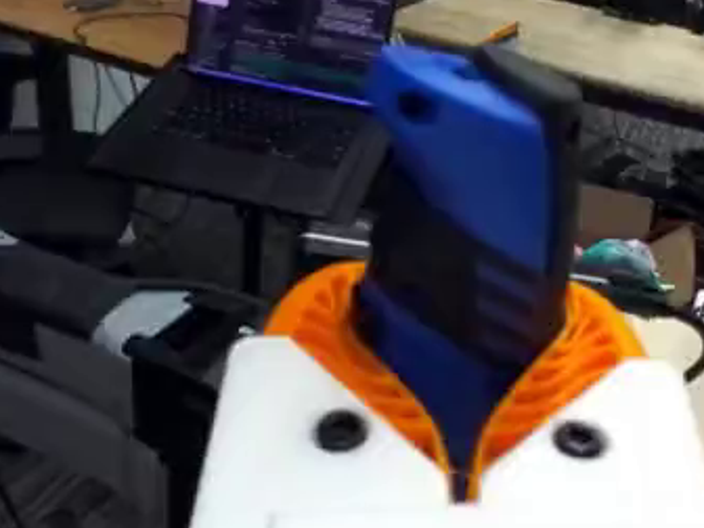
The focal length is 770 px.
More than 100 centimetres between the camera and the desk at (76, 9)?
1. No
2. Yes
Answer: 2
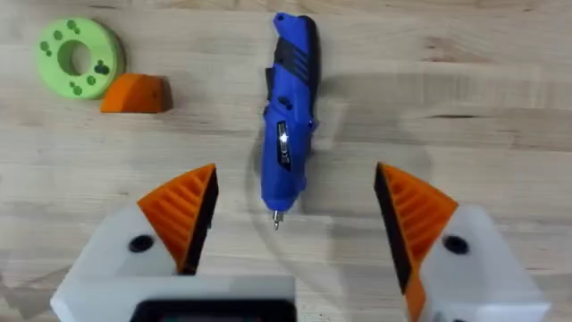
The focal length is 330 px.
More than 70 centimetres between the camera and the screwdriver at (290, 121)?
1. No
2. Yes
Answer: 1
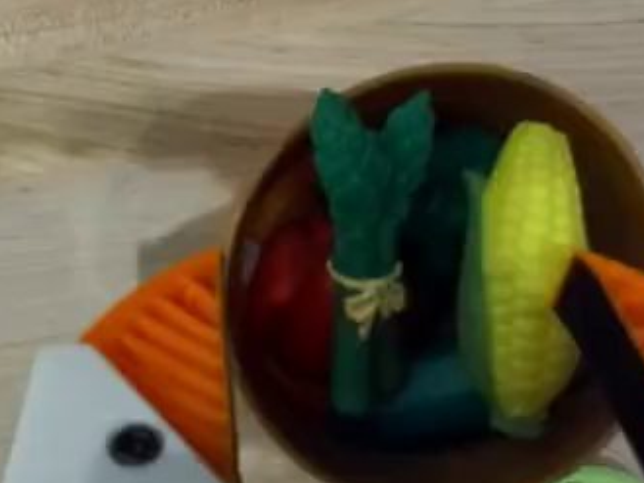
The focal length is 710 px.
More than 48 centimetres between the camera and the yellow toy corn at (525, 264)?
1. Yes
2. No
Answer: 2
